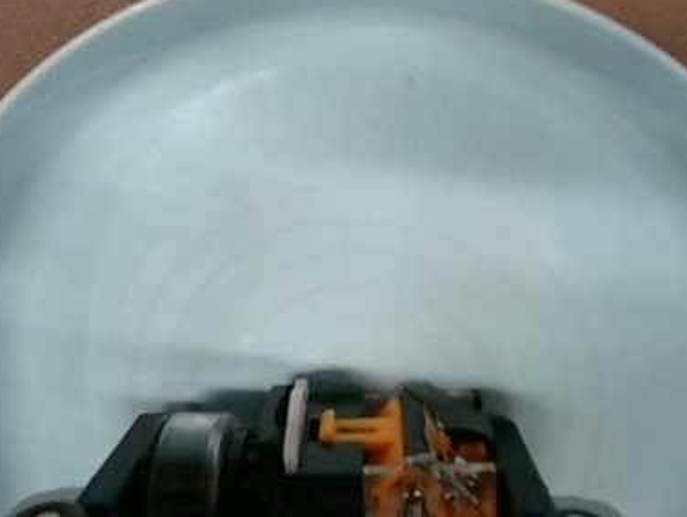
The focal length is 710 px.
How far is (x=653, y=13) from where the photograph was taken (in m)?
0.13

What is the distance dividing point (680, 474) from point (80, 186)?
0.14 meters

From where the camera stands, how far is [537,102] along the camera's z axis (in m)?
0.13

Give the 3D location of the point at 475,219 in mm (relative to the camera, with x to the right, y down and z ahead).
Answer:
(26, -8, 137)

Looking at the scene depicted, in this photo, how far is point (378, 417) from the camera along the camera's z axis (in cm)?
14.3

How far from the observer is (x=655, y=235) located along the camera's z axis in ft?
0.43

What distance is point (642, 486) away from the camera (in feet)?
0.49

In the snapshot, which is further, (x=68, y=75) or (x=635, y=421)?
(x=635, y=421)

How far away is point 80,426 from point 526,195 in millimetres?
108

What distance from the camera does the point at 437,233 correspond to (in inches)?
5.46

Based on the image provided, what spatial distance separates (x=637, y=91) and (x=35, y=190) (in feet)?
0.38

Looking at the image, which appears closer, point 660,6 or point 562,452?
point 660,6

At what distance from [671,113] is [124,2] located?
0.11m

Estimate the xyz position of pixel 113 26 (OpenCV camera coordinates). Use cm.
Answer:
(-4.0, -4.0, 12.0)

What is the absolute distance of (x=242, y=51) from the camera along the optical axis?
0.13 m

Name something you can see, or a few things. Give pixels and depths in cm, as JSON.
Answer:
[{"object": "light blue plate", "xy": [384, 162], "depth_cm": 13.5}, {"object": "orange switch", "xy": [393, 514], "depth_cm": 12.8}]

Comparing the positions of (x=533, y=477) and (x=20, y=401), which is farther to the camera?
(x=20, y=401)

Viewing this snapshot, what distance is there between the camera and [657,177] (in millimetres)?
128
